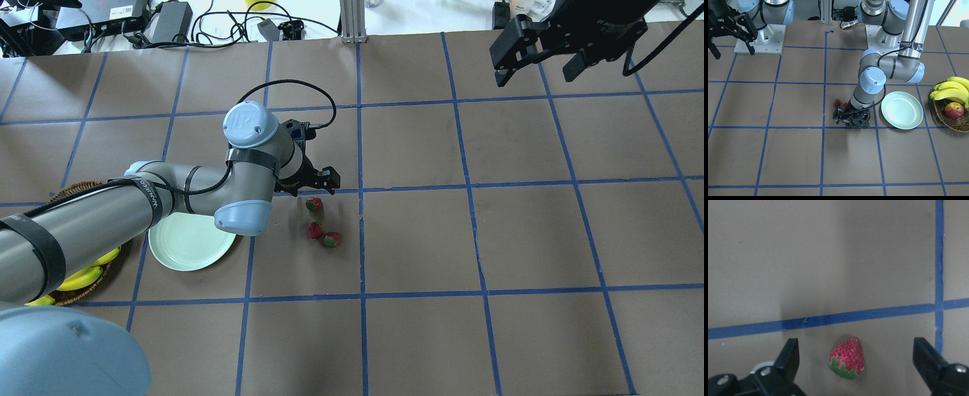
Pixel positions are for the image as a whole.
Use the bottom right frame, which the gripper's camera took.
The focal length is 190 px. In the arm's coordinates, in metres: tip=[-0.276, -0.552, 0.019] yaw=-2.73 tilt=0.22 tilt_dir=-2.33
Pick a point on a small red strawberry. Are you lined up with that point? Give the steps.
Small red strawberry: pixel (847, 357)
Where the gripper would land: (850, 336)
Gap right in the picture ≈ -0.007 m
Gap up in the picture ≈ -0.012 m
Picture right, in the arm's axes = (cos(yaw), sin(yaw)) = (cos(-2.73), sin(-2.73)) = (-0.916, -0.400)
Picture up, in the arm's axes = (-sin(yaw), cos(yaw)) = (0.400, -0.916)
Move = gap right × picture right + gap up × picture up = -0.007 × (-0.916, -0.400) + (-0.012) × (0.400, -0.916) = (0.002, 0.014) m
Target = tip + move = (-0.276, -0.552) + (0.002, 0.014) = (-0.274, -0.538) m
Distance to move = √(0.002² + 0.014²) = 0.014 m
Lined up (within 0.02 m)? 0.014 < 0.02, so yes
